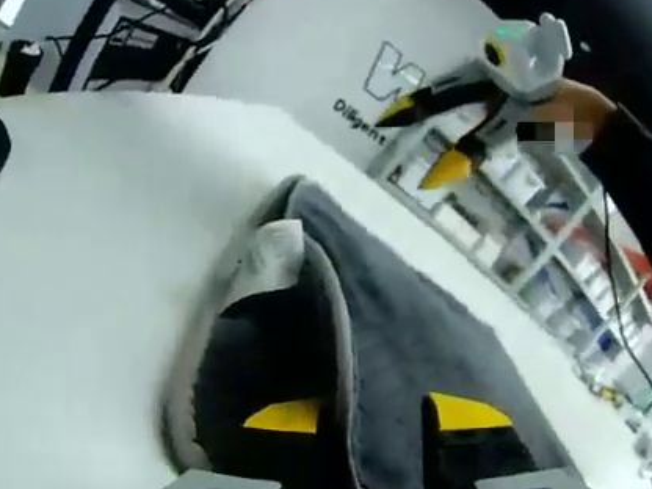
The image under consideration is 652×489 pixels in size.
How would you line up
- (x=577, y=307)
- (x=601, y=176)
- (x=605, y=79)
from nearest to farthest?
(x=601, y=176), (x=605, y=79), (x=577, y=307)

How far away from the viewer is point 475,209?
287.8cm

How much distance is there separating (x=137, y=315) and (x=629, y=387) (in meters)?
6.343

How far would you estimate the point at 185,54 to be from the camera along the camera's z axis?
2.091 metres

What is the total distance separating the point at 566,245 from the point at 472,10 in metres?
2.472

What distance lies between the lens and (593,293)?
2.544 m

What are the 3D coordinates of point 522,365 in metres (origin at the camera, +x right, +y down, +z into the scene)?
(0.313, 0.199, 0.442)

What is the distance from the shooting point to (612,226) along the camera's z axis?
7.445 ft

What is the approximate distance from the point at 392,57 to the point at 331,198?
8.471 ft

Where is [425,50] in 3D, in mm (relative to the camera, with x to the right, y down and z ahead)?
(785, -1650, 2369)

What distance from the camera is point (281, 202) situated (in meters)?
0.292

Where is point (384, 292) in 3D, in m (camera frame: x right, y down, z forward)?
(0.048, 0.040, 0.270)

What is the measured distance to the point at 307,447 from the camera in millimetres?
73

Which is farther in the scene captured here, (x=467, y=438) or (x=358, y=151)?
(x=358, y=151)

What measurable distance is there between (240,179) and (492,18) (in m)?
3.139

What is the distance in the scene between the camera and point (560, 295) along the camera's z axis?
322.3 centimetres

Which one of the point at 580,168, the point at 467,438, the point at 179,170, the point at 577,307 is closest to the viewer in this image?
the point at 467,438

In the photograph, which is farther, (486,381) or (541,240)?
(541,240)

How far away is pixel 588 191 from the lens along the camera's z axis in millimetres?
2097

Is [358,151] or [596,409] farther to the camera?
[358,151]

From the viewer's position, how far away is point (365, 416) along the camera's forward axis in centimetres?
13.7

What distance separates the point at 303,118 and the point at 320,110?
15.6cm

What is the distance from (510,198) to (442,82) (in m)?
2.295
